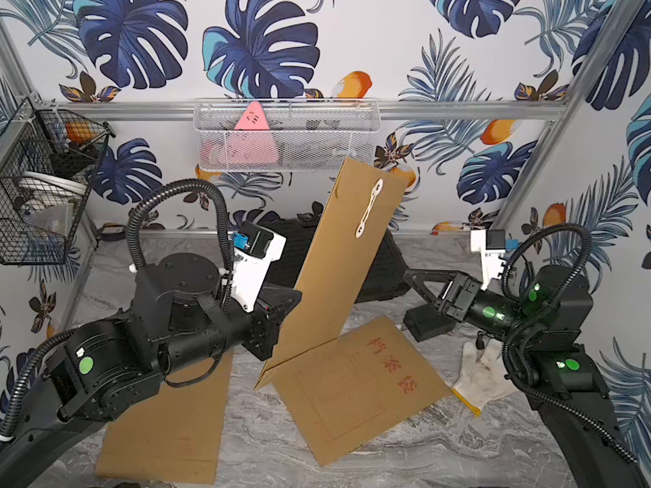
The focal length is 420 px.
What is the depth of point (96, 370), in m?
0.368
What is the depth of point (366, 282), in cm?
73.7
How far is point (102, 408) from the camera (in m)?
0.371
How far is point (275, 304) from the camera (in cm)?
46.6
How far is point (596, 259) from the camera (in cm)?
87.3
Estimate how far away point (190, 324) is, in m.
0.389
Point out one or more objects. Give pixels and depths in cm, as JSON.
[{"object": "brown kraft file bag", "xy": [180, 442], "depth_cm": 86.1}, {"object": "brown file bag stack", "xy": [339, 394], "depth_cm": 93.0}, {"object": "black round tape roll", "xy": [109, 232], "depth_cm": 123.1}, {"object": "black wire basket", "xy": [56, 156], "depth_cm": 99.3}]
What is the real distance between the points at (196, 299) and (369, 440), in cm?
65.1
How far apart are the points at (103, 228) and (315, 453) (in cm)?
87.9
